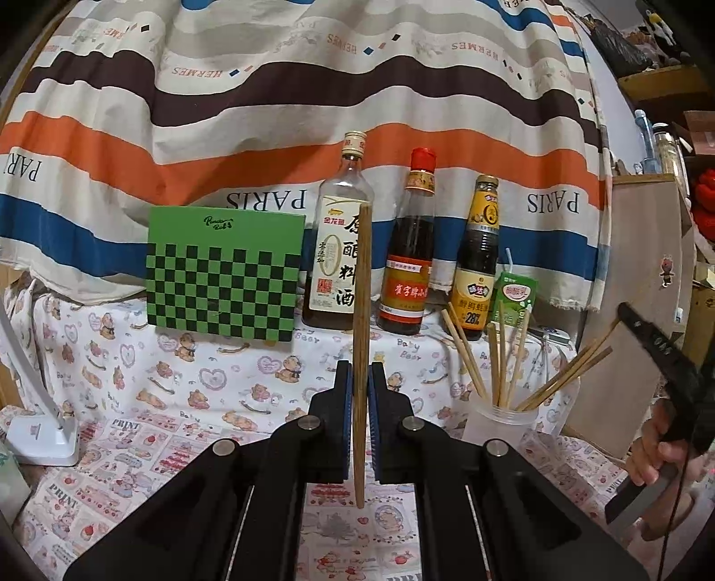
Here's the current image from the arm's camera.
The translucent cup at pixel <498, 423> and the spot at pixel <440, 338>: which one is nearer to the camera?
translucent cup at pixel <498, 423>
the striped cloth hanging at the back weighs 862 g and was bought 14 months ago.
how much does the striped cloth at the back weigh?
862 g
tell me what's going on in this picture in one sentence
a black gripper holds a wooden stick upright in front of a table with three bottles, a green checkered box and a cup of sticks, with a striped cloth hanging behind.
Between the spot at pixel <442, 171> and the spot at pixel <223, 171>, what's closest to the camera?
spot at pixel <223, 171>
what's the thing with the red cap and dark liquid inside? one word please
bottle
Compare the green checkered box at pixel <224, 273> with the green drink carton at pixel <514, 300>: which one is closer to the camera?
green checkered box
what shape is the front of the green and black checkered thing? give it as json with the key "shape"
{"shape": "rectangle"}
